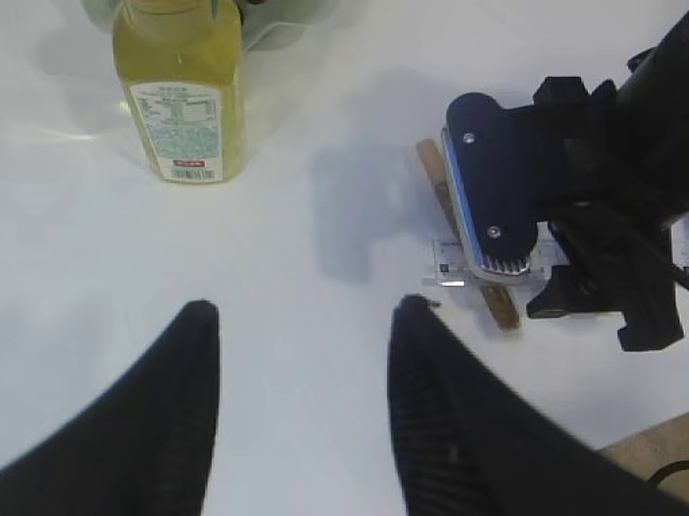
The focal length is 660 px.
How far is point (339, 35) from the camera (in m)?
0.481
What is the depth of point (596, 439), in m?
0.376
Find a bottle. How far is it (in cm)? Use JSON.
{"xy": [177, 27], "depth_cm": 29.1}
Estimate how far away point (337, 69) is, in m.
0.469
